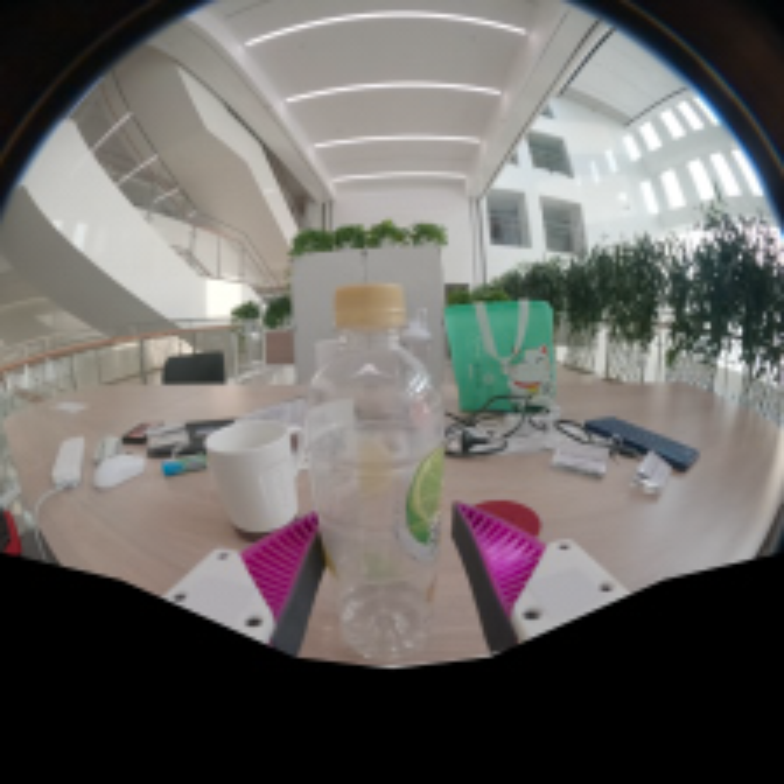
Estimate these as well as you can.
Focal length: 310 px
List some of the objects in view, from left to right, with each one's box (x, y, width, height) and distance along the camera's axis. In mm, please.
black chair: [161, 354, 67, 31], 1491 mm
small blue object: [161, 455, 45, 21], 407 mm
white mug: [206, 420, 98, 112], 247 mm
green potted plant: [231, 301, 31, 25], 3306 mm
green potted plant: [262, 294, 28, 35], 3290 mm
green potted plant: [290, 228, 46, 28], 2953 mm
green potted plant: [332, 224, 36, 24], 2936 mm
green potted plant: [368, 220, 42, 28], 2919 mm
clear plastic bottle: [402, 308, 28, 56], 659 mm
green potted plant: [410, 224, 38, 21], 2890 mm
red round coaster: [476, 500, 66, 36], 310 mm
green potted plant: [564, 256, 42, 115], 2888 mm

